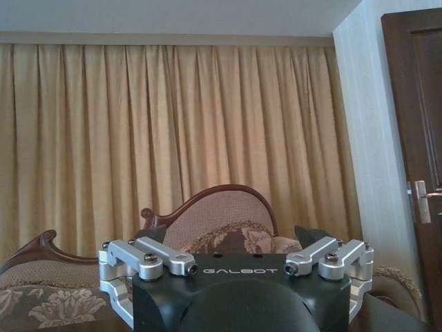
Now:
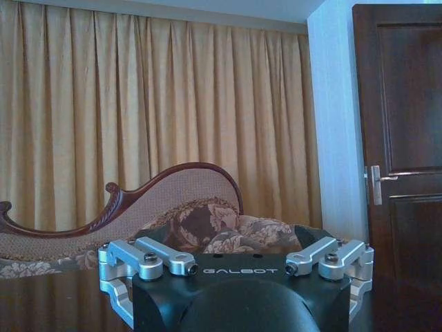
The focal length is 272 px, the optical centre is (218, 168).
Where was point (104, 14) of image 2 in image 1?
[135, 47]
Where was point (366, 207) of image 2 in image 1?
[412, 225]
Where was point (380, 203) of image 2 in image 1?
[428, 220]
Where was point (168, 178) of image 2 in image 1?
[200, 201]
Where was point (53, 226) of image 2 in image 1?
[94, 252]
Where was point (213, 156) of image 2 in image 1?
[244, 177]
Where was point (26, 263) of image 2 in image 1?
[70, 291]
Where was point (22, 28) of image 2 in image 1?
[63, 68]
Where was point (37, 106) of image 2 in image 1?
[77, 138]
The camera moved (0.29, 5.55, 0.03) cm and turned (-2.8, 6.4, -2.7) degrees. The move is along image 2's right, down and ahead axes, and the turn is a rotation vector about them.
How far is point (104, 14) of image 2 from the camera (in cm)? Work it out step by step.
In image 1: (135, 47)
Lens distortion: small
With the camera's turn undone = (135, 47) rotated by (2.8, -6.4, 2.7) degrees = (105, 20)
Parallax in y = 20 - 14 = 6 px, too small to triangulate
Depth by eye ≈ 216.0 cm
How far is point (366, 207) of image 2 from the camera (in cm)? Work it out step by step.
In image 1: (412, 225)
Lens distortion: small
With the camera's turn undone = (412, 225) rotated by (2.8, -6.4, 2.7) degrees = (366, 216)
Parallax in y = 216 - 207 = 9 px, too small to triangulate
Depth by eye ≈ 168.6 cm
